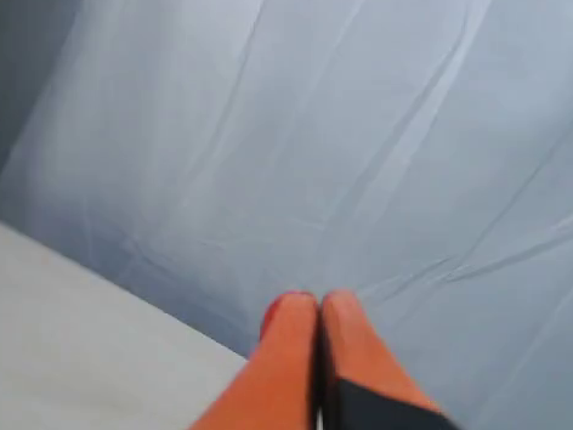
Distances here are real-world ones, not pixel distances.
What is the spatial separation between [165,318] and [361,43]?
376 mm

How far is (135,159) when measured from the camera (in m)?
0.696

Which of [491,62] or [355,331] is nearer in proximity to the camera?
[355,331]

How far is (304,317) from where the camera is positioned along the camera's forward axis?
0.339 ft

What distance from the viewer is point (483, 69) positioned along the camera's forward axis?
66.5cm

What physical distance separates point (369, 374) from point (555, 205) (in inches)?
26.91

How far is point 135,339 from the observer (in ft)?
1.970

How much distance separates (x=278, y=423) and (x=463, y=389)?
0.736 meters

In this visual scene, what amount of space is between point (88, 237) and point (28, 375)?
0.875 ft

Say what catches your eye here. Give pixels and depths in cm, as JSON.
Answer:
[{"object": "pale curtain", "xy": [410, 97], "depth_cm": 67.5}]

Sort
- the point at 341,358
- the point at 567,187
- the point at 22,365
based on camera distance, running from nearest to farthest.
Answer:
the point at 341,358
the point at 22,365
the point at 567,187

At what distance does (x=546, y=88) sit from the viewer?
0.667 meters

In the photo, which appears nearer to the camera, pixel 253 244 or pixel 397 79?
pixel 397 79

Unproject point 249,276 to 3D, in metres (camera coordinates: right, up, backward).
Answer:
(-0.044, -0.073, -0.727)

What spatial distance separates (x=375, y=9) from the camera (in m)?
0.652

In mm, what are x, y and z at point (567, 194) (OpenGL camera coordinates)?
(330, 24, -693)

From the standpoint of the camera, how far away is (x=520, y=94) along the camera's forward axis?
0.670 meters

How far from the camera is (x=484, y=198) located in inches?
27.54
